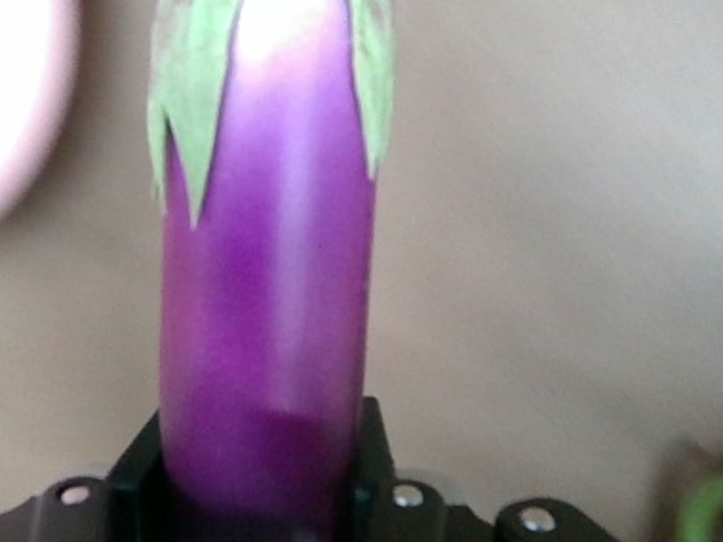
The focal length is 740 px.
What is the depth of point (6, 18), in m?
0.244
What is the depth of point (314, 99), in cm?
10.4
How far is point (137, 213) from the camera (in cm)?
27.4
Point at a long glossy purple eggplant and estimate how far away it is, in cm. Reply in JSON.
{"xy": [273, 37], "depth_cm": 10.0}
